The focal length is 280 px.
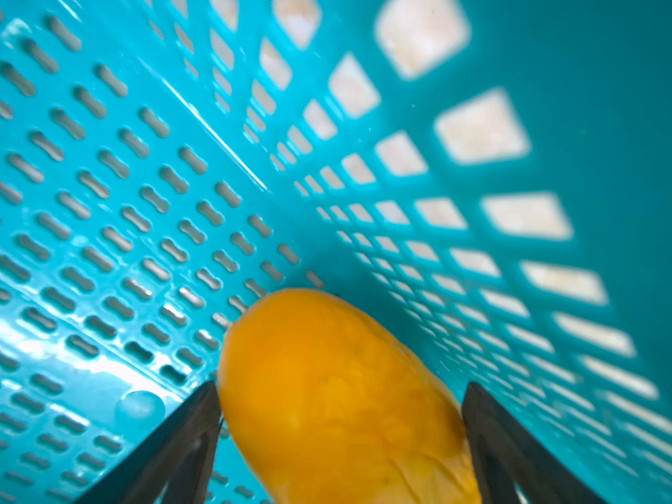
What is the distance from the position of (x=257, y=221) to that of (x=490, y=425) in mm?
100

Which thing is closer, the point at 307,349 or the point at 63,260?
the point at 307,349

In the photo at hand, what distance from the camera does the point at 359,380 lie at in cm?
8.0

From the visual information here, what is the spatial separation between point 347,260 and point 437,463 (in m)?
0.069

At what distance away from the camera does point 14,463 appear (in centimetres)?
12.4

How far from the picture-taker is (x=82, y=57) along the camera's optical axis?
86mm

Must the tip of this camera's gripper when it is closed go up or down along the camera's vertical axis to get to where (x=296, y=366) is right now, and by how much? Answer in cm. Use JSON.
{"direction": "up", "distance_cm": 1.8}

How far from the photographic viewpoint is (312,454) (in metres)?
0.076

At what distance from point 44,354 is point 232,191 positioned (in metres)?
0.093

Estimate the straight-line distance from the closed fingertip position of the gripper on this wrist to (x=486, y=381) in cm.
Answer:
7.8

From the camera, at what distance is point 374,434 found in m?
0.078

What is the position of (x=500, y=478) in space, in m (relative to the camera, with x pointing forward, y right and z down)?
(0.082, 0.048, 0.061)

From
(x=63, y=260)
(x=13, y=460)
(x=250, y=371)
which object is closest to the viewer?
(x=250, y=371)

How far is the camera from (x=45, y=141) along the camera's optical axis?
9.3cm

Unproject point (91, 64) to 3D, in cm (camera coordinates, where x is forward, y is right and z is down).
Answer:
(8.7, -7.5, -5.4)

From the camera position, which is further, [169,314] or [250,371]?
[169,314]

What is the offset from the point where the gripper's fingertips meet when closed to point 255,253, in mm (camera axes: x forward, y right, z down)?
(16, -36, -47)

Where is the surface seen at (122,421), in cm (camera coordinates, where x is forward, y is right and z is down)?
(12.6, -9.1, 6.7)

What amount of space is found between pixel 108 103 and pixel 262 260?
0.223 ft

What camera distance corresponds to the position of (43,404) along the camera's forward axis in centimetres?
11.8

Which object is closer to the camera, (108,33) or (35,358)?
(108,33)

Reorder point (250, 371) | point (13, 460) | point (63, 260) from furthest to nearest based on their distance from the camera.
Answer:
point (13, 460), point (63, 260), point (250, 371)

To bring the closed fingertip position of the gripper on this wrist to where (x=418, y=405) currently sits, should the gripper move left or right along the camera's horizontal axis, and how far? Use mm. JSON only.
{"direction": "right", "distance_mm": 20}

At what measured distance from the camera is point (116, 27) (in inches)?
3.32

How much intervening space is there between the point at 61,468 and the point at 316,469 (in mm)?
129

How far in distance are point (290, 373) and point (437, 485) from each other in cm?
5.0

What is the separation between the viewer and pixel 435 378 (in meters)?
0.093
